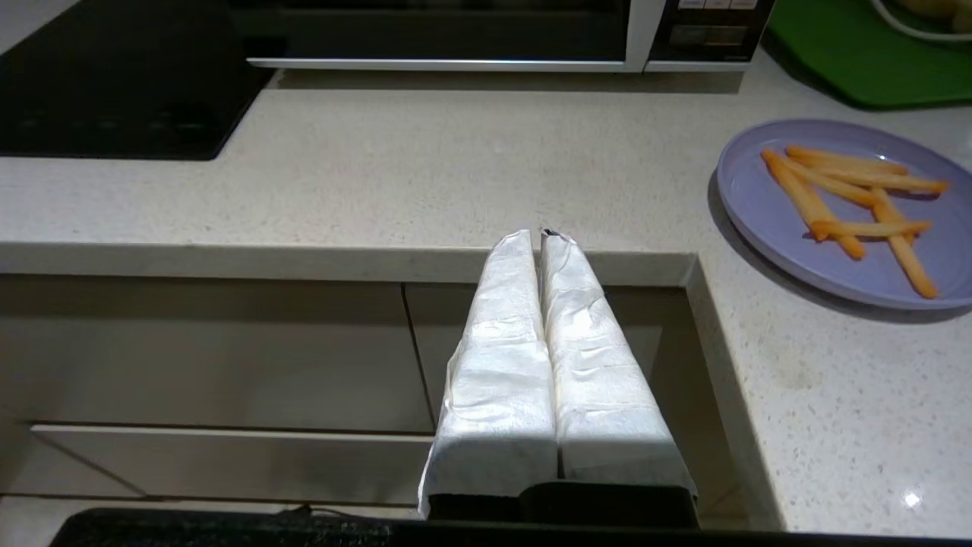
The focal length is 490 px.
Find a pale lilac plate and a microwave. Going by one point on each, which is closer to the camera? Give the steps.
Pale lilac plate: pixel (852, 139), depth: about 39.6 cm
Microwave: pixel (339, 35), depth: about 45.1 cm
Compare the depths: 39.6 < 45.1
Closer to the camera: pale lilac plate
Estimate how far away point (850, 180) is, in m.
0.38
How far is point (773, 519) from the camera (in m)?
0.25
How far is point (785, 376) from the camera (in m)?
0.29
